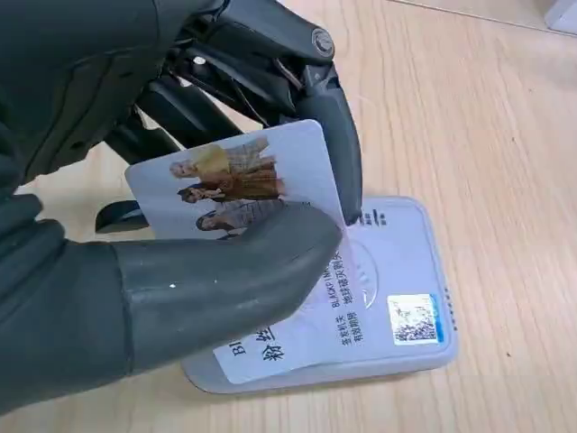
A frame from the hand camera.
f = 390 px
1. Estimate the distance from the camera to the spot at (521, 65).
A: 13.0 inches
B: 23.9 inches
A: 13.0 inches
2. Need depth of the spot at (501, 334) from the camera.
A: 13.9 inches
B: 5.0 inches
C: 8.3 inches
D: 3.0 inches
C: 8.3 inches
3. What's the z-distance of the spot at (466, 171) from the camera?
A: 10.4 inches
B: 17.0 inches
A: 10.4 inches
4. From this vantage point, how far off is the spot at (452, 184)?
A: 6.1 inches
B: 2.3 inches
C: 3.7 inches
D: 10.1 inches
D: 10.1 inches
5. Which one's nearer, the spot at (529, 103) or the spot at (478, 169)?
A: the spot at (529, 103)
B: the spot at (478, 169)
B: the spot at (478, 169)
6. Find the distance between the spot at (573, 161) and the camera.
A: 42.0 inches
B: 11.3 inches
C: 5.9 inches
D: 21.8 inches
B: 11.3 inches
